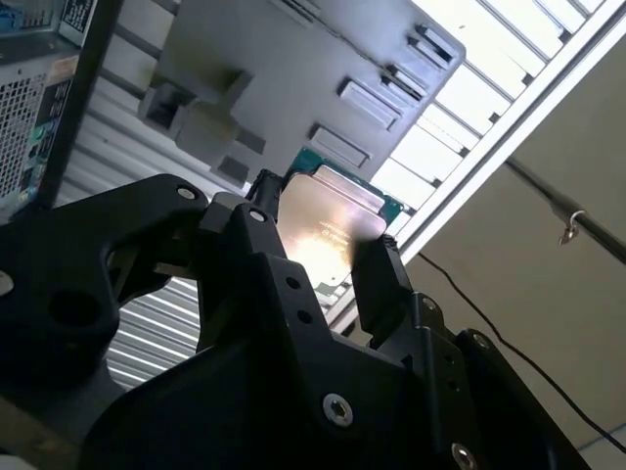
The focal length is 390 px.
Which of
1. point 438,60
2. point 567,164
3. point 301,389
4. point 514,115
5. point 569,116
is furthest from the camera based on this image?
point 567,164

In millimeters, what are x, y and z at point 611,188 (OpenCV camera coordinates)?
(1037, -159, 1325)

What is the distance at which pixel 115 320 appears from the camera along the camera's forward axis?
0.211 ft

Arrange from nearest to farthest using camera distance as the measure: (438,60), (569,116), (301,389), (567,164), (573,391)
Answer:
(301,389)
(438,60)
(569,116)
(567,164)
(573,391)

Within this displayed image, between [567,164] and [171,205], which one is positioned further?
[567,164]

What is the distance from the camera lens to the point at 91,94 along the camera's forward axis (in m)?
0.333

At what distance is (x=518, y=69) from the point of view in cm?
33.9

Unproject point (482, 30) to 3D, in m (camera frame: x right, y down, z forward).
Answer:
(0.144, -0.171, 0.323)

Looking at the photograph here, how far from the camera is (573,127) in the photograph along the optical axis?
1.217m

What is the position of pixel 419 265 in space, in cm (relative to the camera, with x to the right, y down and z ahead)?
(40.9, 12.1, 148.1)

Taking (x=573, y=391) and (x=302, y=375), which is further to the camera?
(x=573, y=391)

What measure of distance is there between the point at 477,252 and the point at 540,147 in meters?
0.414

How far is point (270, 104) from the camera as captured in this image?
344 millimetres

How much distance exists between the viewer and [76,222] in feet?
0.251

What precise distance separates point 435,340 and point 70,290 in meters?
0.079

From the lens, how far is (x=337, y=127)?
0.355 meters

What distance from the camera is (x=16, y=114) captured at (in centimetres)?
26.6

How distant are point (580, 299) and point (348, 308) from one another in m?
1.502

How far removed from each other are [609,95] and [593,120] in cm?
8.0

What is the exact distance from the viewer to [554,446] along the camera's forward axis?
8.4 cm

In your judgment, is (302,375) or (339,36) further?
(339,36)

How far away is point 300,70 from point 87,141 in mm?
213

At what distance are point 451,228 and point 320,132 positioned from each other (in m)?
1.137
